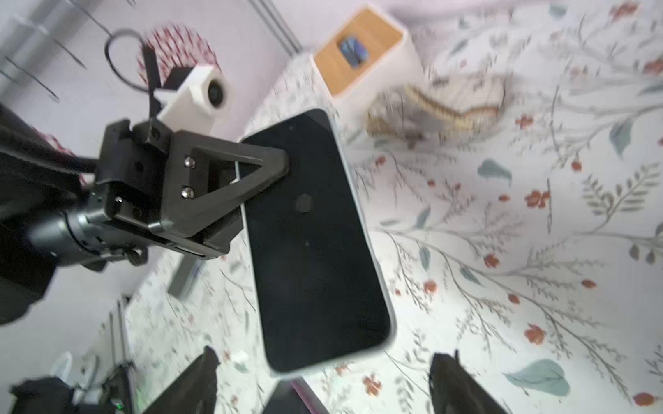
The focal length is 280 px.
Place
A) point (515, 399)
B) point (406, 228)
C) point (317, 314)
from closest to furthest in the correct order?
point (317, 314) → point (515, 399) → point (406, 228)

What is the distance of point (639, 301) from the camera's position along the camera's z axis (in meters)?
0.17

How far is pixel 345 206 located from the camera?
6.10 inches

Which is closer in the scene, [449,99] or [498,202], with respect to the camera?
[498,202]

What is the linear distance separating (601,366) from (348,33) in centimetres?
47.4

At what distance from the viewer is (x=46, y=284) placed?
0.20 meters

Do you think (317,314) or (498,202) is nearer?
(317,314)

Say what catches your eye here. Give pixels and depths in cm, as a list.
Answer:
- phone (310,238): 15.4 cm
- wooden-topped tissue box (361,45): 41.0 cm

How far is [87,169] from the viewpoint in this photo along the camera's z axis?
0.558 ft

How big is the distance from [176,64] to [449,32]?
56.6 centimetres

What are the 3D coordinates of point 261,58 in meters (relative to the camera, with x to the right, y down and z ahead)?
(-0.188, -0.369, 0.738)

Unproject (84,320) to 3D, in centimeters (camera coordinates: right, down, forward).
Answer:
(-58.5, 25.0, 62.9)

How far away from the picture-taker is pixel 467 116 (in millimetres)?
280

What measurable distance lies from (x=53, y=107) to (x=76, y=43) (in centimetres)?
12.0

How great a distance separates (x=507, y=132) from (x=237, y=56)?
2.147 ft

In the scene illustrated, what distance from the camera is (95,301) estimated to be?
2.081 ft

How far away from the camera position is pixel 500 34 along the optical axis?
0.34 m

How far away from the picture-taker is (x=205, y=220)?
16.4cm
